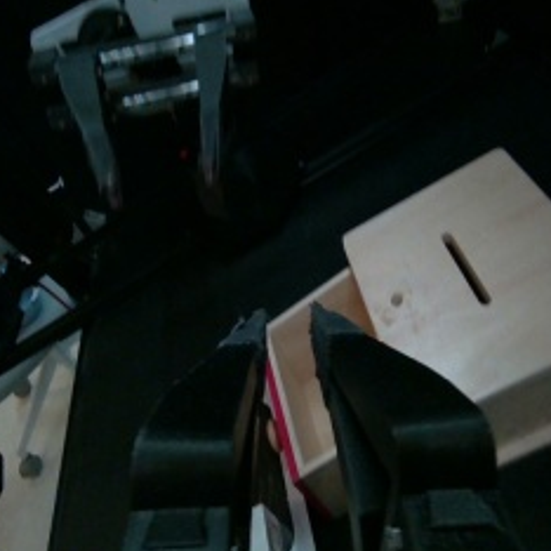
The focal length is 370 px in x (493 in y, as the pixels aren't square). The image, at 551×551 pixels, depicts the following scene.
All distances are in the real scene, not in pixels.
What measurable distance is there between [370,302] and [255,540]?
0.164 meters

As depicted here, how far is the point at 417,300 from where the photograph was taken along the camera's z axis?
282 mm

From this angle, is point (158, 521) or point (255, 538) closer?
point (158, 521)

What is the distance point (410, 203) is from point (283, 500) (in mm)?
228

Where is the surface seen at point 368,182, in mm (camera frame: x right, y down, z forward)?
(133, -99, 530)

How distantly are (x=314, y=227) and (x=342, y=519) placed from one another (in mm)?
292

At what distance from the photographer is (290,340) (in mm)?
357

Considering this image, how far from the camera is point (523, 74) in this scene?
52.7 cm

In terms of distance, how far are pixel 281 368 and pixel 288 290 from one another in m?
0.159

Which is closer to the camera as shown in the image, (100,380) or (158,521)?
(158,521)

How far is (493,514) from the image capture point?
6.8cm

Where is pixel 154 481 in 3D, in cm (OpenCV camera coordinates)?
(-2.3, 2.9, 6.9)

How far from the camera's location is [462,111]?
1.755ft

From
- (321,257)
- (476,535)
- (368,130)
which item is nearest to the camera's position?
(476,535)

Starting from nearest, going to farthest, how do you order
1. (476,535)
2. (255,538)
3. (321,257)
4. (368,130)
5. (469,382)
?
(476,535) < (469,382) < (255,538) < (321,257) < (368,130)

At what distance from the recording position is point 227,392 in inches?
3.44

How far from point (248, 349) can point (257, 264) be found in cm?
41.7

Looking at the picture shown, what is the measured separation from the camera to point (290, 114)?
68.4 cm

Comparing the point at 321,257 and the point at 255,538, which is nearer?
the point at 255,538

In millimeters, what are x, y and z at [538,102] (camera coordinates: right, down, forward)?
(346, -171, 486)

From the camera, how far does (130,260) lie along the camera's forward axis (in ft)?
2.138

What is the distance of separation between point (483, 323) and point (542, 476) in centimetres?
10.5

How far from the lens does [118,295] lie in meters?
0.605
